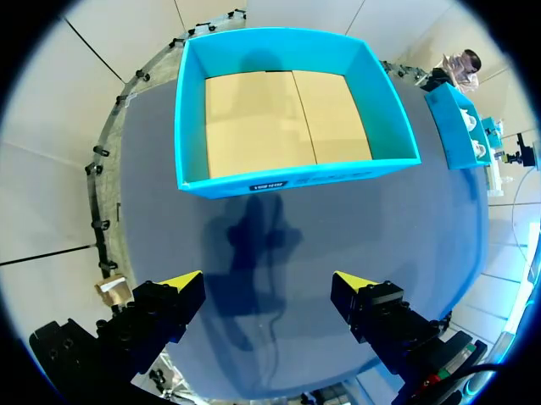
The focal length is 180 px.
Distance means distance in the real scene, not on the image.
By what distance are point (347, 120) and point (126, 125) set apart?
1.811 ft

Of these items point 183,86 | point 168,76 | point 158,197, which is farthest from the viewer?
point 168,76

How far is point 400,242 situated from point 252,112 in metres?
0.47

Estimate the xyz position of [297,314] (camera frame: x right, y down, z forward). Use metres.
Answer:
(0.058, 0.243, 0.331)

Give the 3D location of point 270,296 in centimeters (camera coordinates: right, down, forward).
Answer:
(-0.1, 19.0, 33.0)

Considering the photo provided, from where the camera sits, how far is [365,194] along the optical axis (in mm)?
356

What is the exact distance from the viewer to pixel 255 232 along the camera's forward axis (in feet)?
1.10

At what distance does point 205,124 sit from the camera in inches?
12.89

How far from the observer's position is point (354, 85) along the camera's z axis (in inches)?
13.26

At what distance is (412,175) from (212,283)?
0.56 m

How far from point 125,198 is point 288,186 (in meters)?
0.37

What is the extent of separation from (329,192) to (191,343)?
48.4 centimetres

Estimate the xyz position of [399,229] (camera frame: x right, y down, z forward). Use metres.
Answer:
(0.324, 0.065, 0.361)

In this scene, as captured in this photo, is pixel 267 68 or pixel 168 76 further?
pixel 168 76

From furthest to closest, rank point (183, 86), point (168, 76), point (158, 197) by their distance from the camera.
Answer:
1. point (168, 76)
2. point (158, 197)
3. point (183, 86)

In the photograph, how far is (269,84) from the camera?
0.35 metres

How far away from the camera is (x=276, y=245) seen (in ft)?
1.10

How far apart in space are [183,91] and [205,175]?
0.492 ft

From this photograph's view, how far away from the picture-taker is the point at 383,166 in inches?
8.66

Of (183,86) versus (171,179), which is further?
(171,179)

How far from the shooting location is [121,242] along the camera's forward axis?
0.90 meters

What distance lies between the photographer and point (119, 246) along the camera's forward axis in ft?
2.96
